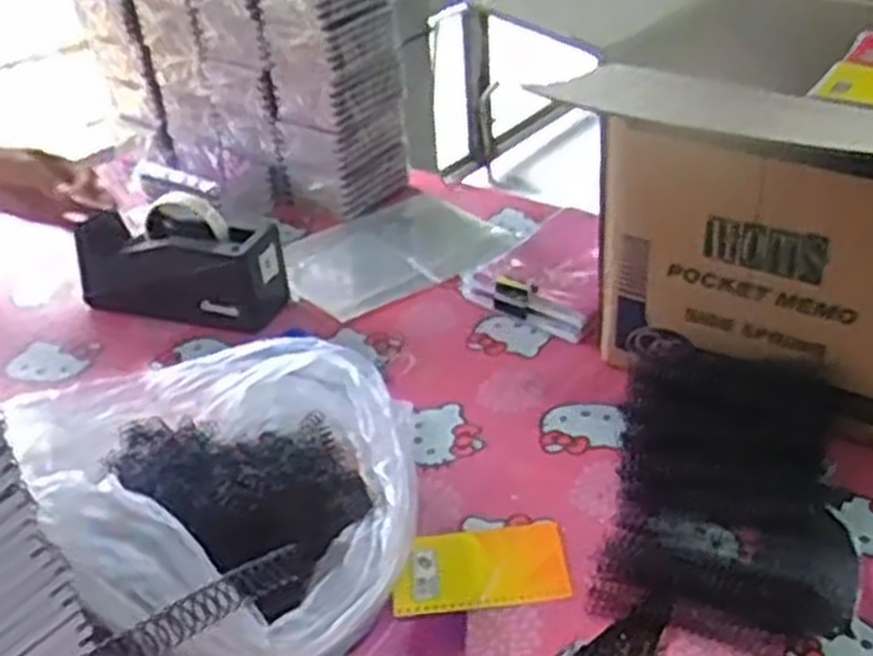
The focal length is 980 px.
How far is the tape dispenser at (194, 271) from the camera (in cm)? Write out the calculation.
Edges: (75, 241), (287, 275)
True size ≈ 21.9 cm
Apparent size = √((287 - 75)² + (275 - 241)²) = 215 px
Distance = focal length · true size / apparent size = 980 · 21.9 / 215 = 99.8 cm
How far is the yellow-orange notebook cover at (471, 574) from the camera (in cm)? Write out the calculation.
Edges: (393, 588), (568, 564)
True size ≈ 13.4 cm
Apparent size = √((568 - 393)² + (588 - 564)²) = 177 px
Distance = focal length · true size / apparent size = 980 · 13.4 / 177 = 74.2 cm
